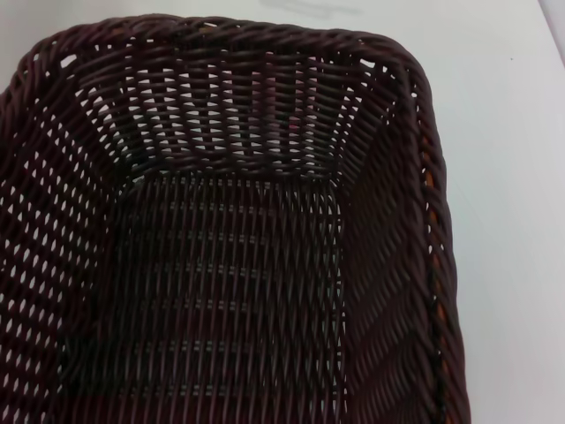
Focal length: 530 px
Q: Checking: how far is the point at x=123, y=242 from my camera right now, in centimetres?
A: About 36.5 cm from the camera.
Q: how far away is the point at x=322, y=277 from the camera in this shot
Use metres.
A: It's about 0.371 m away.
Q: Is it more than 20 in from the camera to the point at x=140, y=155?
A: no
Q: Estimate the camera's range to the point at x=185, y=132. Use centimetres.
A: Depth: 36.6 cm.
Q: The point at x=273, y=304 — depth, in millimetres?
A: It's roughly 356 mm from the lens.
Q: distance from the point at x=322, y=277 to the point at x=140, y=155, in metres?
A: I'd say 0.154 m.
